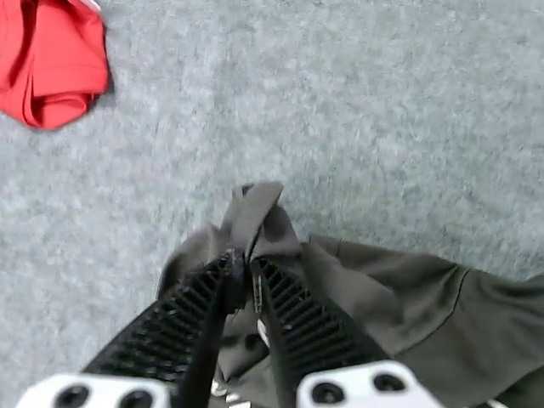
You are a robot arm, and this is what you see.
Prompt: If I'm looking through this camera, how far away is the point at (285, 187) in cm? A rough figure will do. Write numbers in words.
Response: Twenty-four centimetres

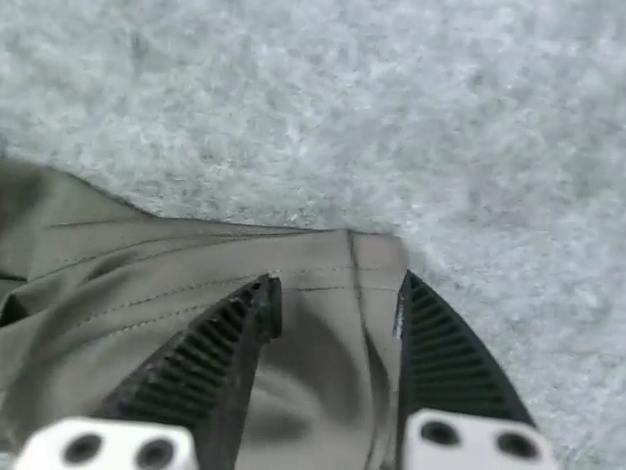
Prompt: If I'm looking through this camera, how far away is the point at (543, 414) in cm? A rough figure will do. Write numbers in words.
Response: Eighteen centimetres

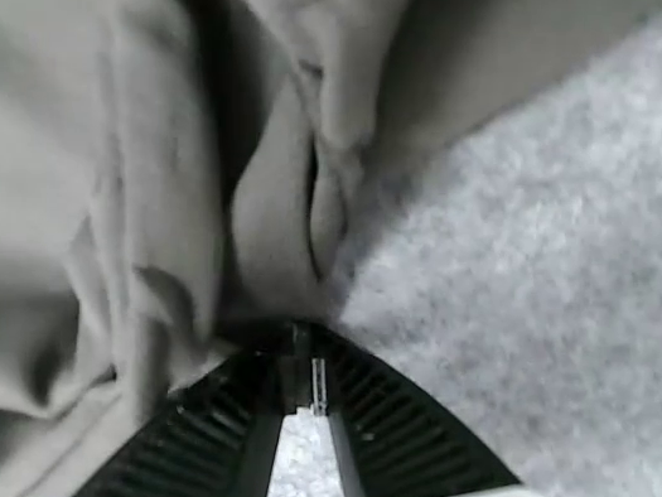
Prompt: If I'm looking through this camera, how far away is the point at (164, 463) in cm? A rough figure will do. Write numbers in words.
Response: Nine centimetres

